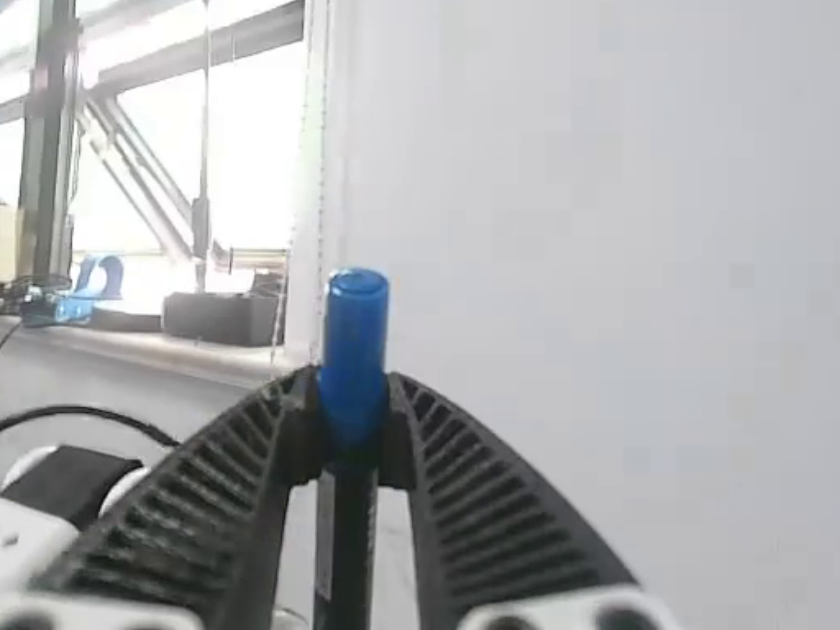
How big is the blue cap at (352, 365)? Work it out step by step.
Actual size ≈ 2.9 cm
Edge pixels: (349, 445), (356, 270)
Apparent size = √((356 - 349)² + (445 - 270)²) = 175 px
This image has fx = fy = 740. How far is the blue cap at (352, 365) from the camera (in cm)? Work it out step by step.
Distance = focal length · actual size / apparent size = 740 · 2.9 / 175 = 12.3 cm
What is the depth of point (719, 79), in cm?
46.6
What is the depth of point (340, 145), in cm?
69.3
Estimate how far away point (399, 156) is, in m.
0.640
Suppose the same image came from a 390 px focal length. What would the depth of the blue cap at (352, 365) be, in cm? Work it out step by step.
Distance = focal length · actual size / apparent size = 390 · 2.9 / 175 = 6.5 cm
